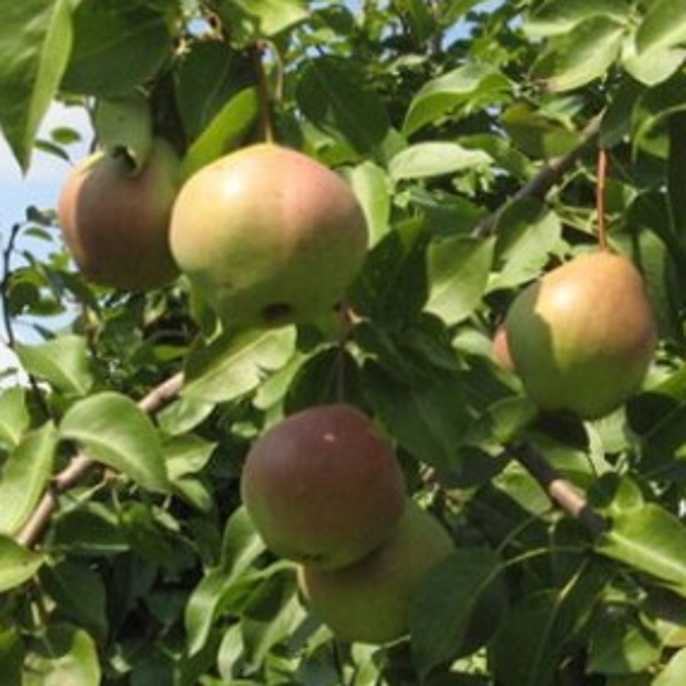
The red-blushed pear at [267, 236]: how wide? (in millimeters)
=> It's about 71mm across.
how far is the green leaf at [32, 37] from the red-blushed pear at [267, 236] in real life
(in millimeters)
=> Straight line: 109mm.
